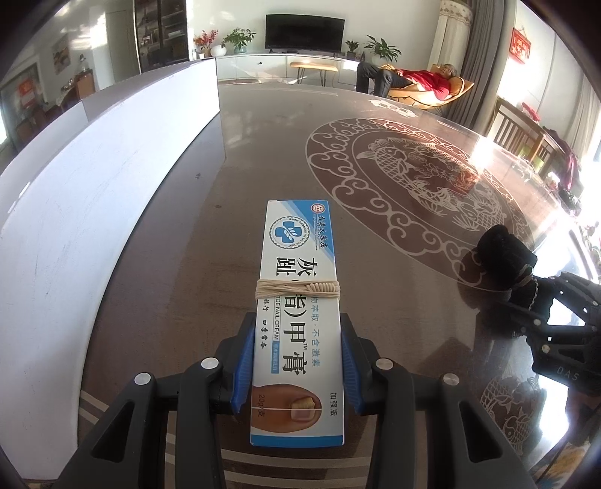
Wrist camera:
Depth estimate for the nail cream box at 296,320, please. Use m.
Around 0.109 m.
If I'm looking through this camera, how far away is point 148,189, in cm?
Around 19.0 cm.
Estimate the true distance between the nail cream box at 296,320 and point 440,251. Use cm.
Around 15.1 cm.
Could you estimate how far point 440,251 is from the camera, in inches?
Around 7.1 in.
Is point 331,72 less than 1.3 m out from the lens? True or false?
False.
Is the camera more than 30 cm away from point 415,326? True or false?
False.
